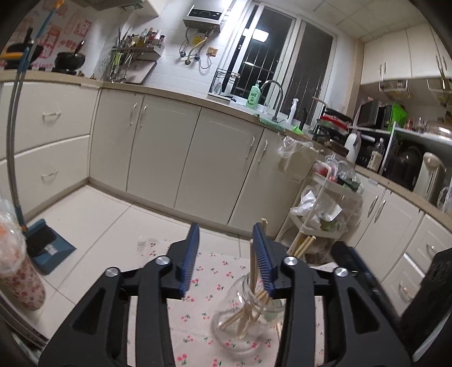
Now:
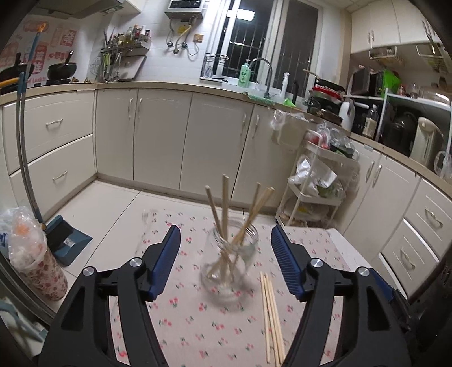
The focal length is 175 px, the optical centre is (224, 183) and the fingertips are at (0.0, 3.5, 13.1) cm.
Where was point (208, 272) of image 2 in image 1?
[223, 323]
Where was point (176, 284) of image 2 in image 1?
[184, 338]
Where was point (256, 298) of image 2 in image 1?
[272, 349]
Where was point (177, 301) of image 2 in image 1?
[186, 358]
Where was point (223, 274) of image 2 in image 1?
[241, 327]
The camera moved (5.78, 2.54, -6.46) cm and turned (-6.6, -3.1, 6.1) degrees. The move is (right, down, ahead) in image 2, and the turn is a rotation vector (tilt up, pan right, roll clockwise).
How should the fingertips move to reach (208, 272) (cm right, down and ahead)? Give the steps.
Same point in image 1: (223, 323)
Lens distortion: too large to triangulate
Depth by eye ~ 29.0 cm
Right of the camera ~ -2.9 cm
Down from the camera ~ 16.2 cm
Offset = (right, down, depth) - fingertips = (-2.9, 16.2, 29.0) - (0.0, 3.5, 13.1) = (-2.9, 12.7, 15.9) cm
Between the fingers? no
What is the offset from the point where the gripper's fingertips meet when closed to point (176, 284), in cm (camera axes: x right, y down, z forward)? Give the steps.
Same point in image 1: (184, 338)
Lens distortion: large, but it has little effect on this depth
With the camera's turn undone = (184, 338) rotated by (6.6, 3.1, -6.1) degrees = (211, 307)
Shift in x = 211 - 176 = 35 px
Pixels from centre = 211 - 224 = -13 px
Depth = (focal length * move right - pixels from centre * move ahead) / shift = (175 * 5.78 - (-13) * (-6.46)) / 35 = (1011.5 - 83.98) / 35 = 927.52 / 35 = 26.5 cm
Right of the camera ~ -8.6 cm
Down from the camera ~ 18.1 cm
Offset = (right, down, depth) - fingertips = (-8.6, 18.1, 26.5) - (0.0, 3.5, 13.1) = (-8.6, 14.6, 13.4) cm
Between the fingers? no
